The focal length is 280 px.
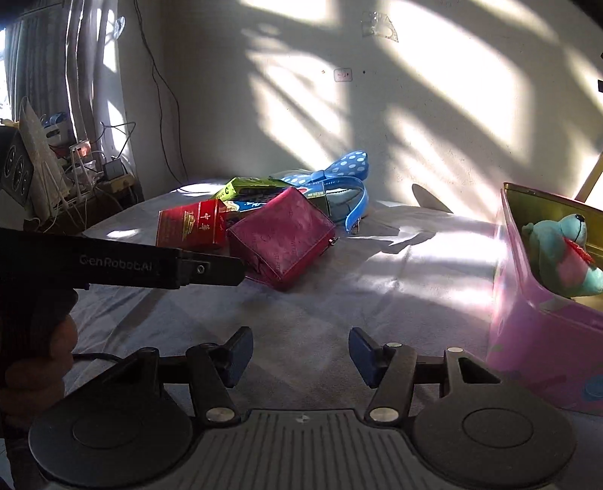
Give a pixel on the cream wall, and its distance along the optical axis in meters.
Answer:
(433, 94), 0.319 meters

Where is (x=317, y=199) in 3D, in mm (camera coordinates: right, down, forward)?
(14, -76, 310)

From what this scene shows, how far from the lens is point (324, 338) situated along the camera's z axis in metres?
0.19

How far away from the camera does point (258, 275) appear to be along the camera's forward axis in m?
0.25

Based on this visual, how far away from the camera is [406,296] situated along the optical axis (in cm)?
22.0

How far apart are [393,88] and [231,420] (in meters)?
0.45

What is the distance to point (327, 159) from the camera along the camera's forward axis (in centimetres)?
49.0

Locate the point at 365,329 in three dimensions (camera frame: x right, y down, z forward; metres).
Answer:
(0.043, 0.046, 0.193)

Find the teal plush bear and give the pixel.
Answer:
[562, 256]

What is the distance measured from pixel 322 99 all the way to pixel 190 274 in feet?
1.38

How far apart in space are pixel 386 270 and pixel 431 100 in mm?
280

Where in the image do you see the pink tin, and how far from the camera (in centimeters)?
(528,332), 10.8 centimeters

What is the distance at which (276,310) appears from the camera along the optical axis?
22.1cm

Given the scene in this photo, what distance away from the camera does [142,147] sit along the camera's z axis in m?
0.66

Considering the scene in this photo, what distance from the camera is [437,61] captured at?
286 mm

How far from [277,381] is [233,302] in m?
0.09

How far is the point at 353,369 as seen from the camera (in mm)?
164

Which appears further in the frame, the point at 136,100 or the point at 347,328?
the point at 136,100

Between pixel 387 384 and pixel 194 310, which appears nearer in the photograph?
pixel 387 384

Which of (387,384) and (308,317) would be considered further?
(308,317)
